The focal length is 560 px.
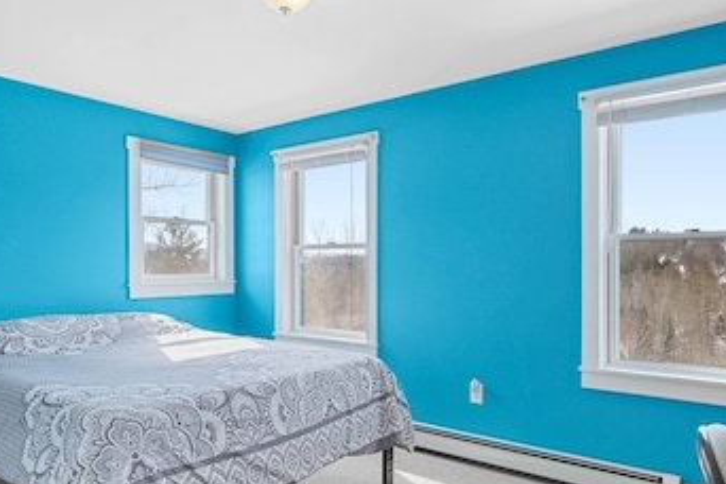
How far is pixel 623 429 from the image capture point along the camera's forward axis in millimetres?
2844

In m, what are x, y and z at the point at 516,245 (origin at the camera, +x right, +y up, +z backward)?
(0.91, -0.03, -3.29)

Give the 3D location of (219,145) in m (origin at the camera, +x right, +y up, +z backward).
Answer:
(-1.19, 0.80, -4.77)

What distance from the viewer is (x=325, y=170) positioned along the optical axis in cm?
438

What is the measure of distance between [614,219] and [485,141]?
903 millimetres

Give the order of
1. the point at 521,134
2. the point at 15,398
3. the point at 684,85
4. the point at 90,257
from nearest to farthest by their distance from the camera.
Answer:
the point at 15,398, the point at 684,85, the point at 521,134, the point at 90,257

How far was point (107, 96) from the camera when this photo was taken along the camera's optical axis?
12.8ft

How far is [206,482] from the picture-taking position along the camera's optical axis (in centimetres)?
197

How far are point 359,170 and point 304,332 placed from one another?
1.34 metres

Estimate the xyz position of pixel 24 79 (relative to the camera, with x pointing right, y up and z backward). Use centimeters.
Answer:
(-208, 99, -356)

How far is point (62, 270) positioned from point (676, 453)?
12.4 ft

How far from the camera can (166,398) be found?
203cm

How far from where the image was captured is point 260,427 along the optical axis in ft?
7.23

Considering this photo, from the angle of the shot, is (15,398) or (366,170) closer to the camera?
(15,398)

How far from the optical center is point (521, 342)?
325cm

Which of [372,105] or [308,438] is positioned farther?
[372,105]

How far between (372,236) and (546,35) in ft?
5.70

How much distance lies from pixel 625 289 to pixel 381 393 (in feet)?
4.68

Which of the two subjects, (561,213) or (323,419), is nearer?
(323,419)

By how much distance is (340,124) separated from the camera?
4.18 m

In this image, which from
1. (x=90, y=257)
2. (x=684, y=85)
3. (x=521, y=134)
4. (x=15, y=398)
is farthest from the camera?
(x=90, y=257)

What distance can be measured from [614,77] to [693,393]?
1651 millimetres

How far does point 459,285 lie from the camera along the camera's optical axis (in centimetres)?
353
